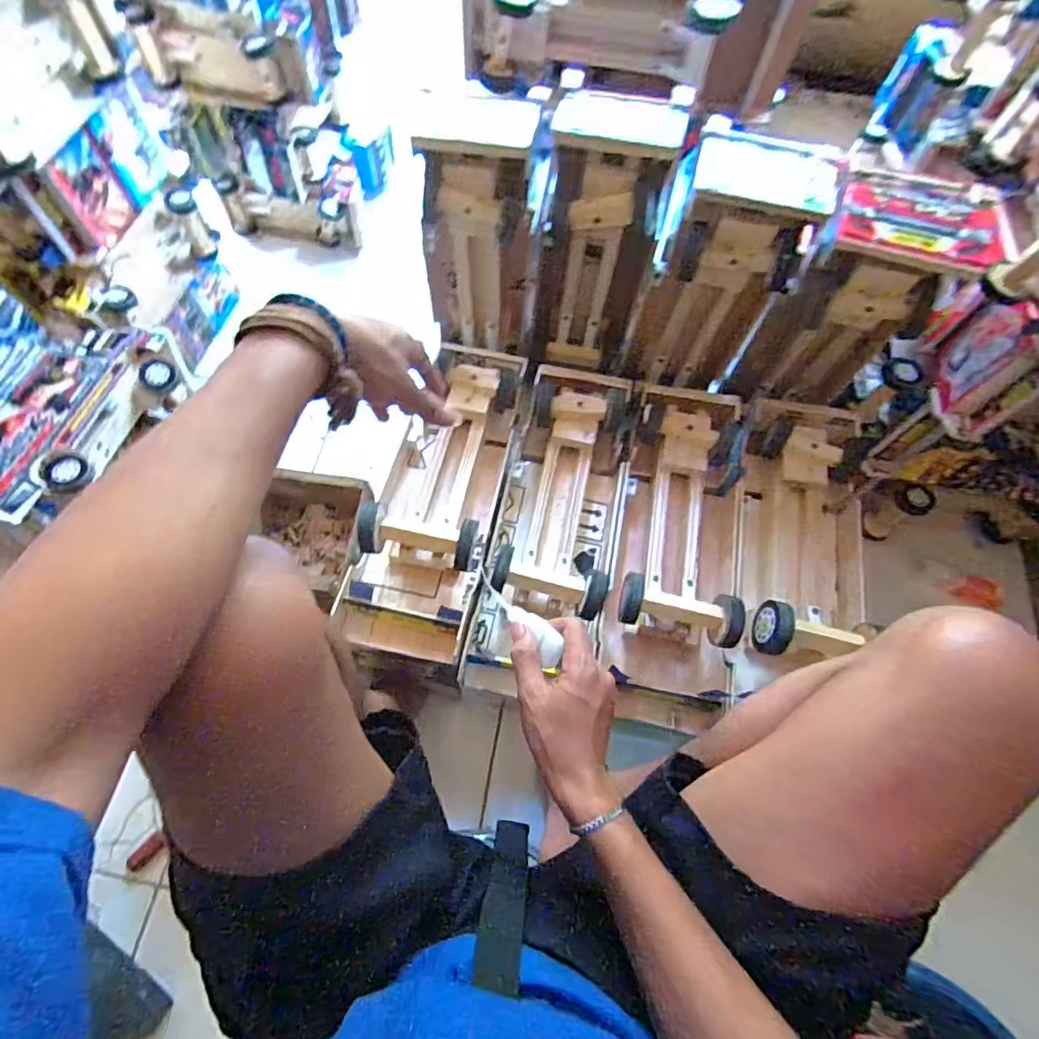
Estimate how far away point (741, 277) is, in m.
0.663
